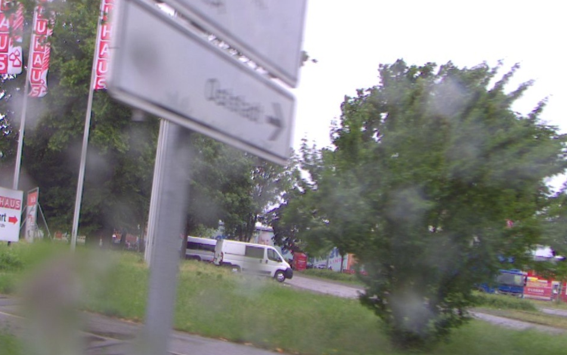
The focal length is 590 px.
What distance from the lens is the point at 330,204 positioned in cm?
924

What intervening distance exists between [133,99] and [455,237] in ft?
24.6

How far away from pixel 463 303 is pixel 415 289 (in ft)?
2.60

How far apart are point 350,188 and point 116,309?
491cm

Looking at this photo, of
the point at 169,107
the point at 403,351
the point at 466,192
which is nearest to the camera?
the point at 169,107

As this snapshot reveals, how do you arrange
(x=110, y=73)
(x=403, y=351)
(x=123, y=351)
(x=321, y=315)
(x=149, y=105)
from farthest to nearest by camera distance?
(x=321, y=315), (x=403, y=351), (x=123, y=351), (x=149, y=105), (x=110, y=73)

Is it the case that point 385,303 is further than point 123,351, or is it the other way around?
point 385,303

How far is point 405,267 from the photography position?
10.8 meters

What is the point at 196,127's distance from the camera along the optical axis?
331 cm

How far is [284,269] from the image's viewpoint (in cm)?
3716

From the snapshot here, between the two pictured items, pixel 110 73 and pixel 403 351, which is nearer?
pixel 110 73

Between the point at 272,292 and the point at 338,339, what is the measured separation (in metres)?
6.49

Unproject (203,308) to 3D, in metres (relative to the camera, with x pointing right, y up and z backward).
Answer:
(-1.52, -2.43, -11.14)

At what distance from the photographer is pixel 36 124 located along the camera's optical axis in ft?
135

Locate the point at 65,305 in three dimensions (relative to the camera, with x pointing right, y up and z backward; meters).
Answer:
(-4.24, -2.37, -10.83)

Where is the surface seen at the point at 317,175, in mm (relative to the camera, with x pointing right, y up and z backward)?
(579, 29, -11110)

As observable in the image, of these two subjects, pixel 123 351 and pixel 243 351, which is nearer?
pixel 123 351

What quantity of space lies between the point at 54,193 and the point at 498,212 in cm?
3867

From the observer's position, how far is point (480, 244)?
10.8 m

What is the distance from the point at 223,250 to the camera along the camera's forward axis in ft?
118

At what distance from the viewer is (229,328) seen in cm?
1022

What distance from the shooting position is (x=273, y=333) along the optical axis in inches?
414

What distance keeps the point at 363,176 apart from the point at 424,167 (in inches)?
72.3
